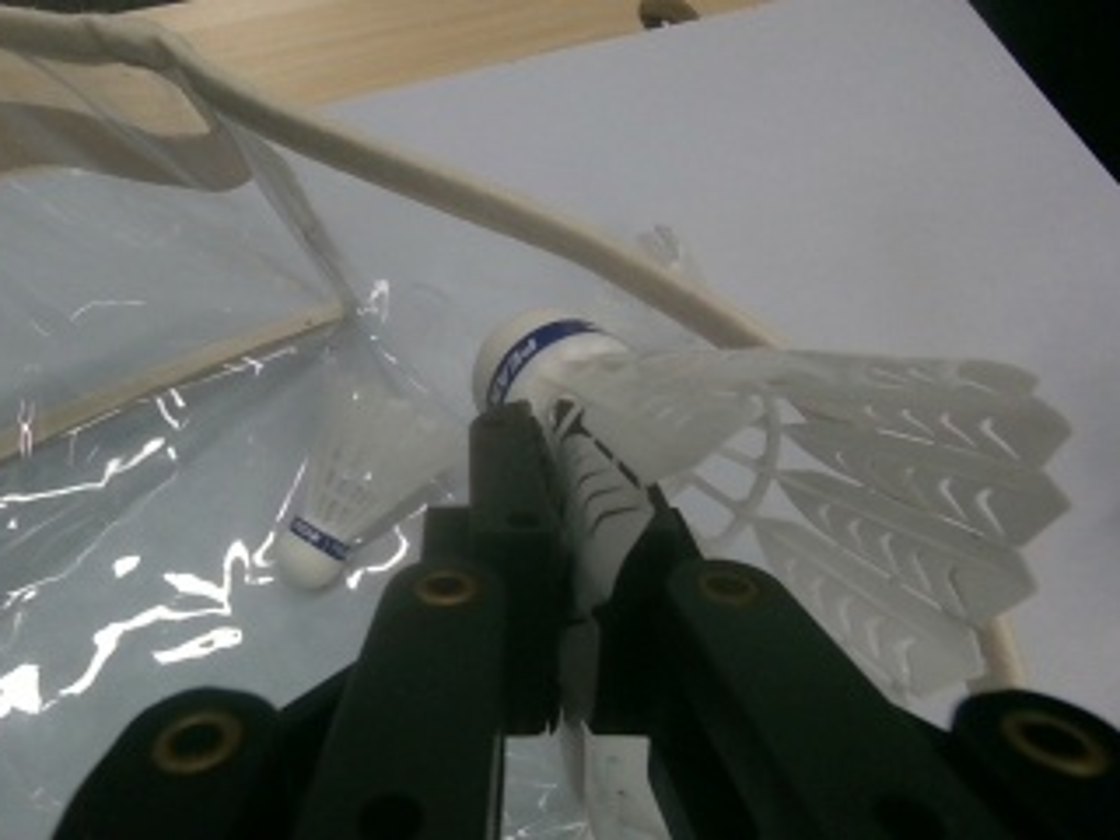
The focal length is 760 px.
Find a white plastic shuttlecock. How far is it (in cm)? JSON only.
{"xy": [383, 446], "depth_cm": 31.2}
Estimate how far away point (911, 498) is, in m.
0.13
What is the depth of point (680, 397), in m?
0.11
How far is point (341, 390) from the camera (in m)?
0.33
